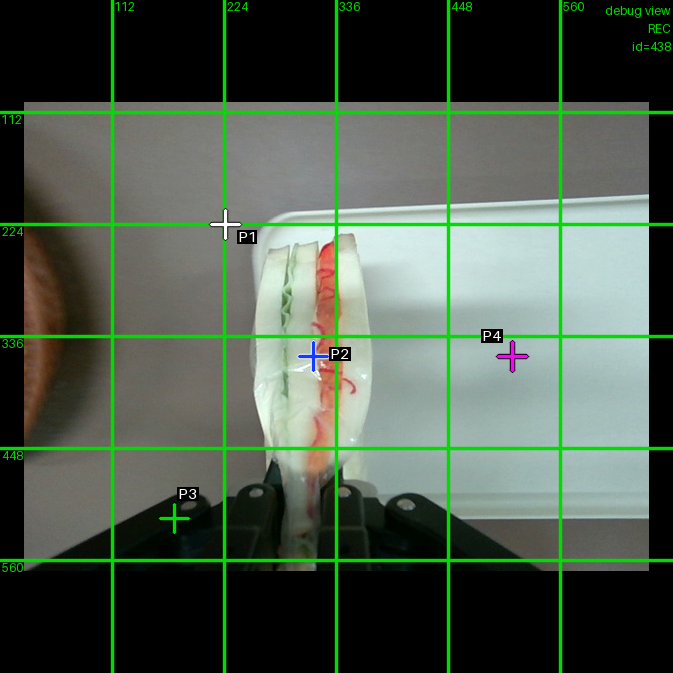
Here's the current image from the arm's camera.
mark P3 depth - 0.103m.
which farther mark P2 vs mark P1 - Mark P1.
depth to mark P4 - 0.304m.
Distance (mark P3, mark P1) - 0.240m.
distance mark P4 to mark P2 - 0.207m.
